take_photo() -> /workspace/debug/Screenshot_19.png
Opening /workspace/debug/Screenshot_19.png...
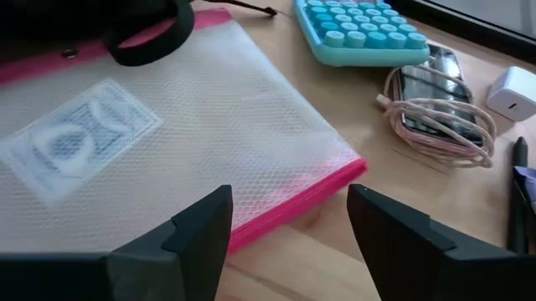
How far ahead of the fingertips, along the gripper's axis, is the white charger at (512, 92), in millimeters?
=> Approximately 172 mm.
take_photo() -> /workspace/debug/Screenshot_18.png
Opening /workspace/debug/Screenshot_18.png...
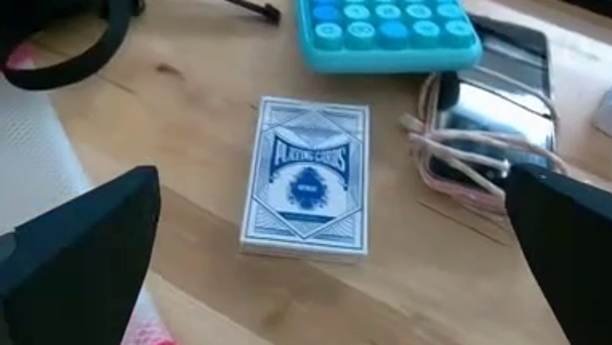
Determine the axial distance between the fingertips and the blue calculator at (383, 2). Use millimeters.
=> That'd be 239 mm.
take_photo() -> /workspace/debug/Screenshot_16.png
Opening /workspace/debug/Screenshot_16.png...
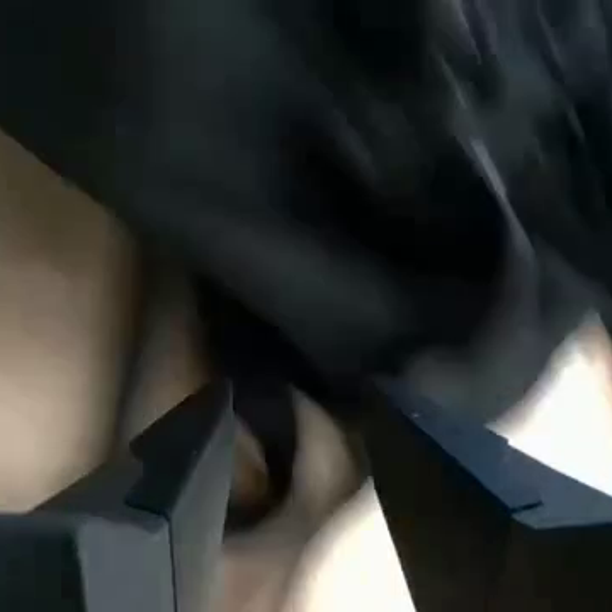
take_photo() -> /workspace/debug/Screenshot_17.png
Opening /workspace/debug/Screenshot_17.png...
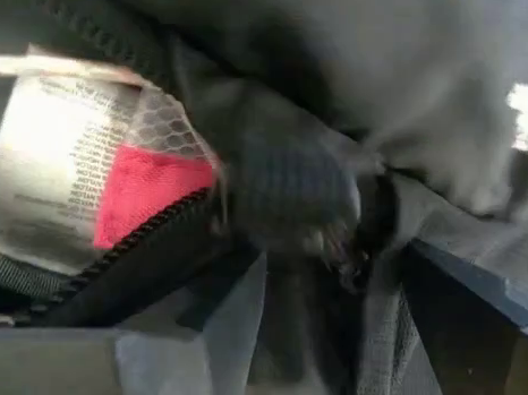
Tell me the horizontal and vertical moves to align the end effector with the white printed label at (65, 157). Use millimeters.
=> The offset is 74 mm to the left and 30 mm up.
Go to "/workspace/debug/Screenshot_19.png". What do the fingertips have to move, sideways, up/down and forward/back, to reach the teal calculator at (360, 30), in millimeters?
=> Move 76 mm to the right, 73 mm up and 183 mm forward.
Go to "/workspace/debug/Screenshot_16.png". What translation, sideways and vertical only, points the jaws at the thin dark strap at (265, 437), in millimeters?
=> 5 mm to the left and 76 mm down should do it.
